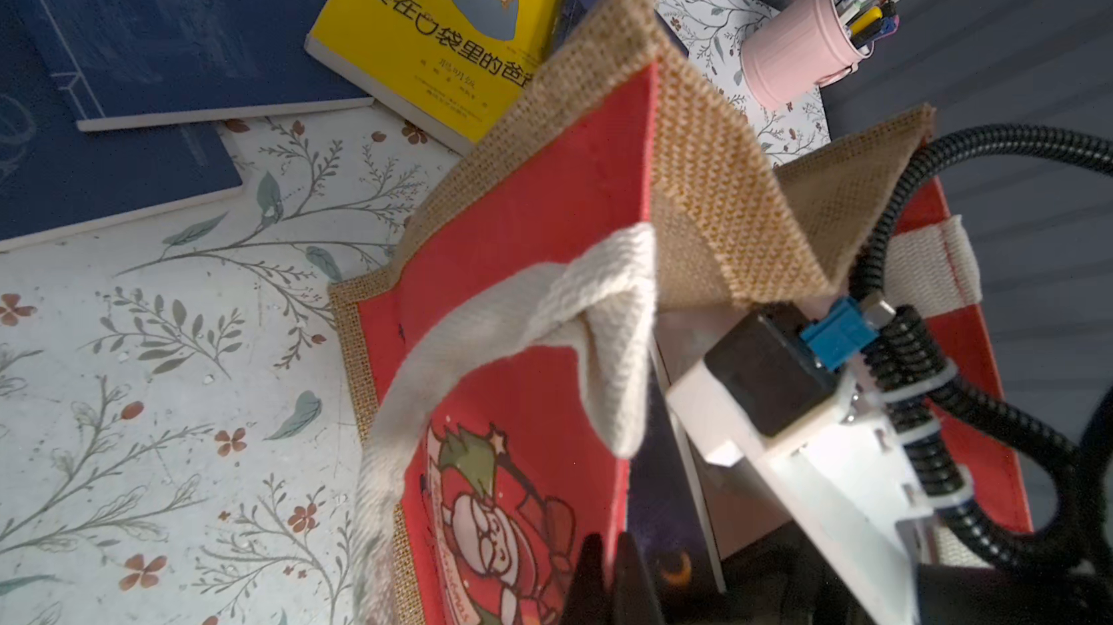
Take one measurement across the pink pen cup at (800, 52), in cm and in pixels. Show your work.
True size: about 9.2 cm
Edges: (776, 16), (823, 86)
Size in the image = sqrt((823 - 776)^2 + (86 - 16)^2) = 84 px
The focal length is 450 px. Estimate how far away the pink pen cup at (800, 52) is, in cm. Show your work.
Depth = focal length * true size / size in the image = 450 * 9.2 / 84 = 49.3 cm
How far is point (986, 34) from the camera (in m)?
0.542
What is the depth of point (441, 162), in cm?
30.5
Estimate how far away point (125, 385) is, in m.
0.199
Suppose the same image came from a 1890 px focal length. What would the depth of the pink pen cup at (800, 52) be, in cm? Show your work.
Depth = focal length * true size / size in the image = 1890 * 9.2 / 84 = 207.0 cm
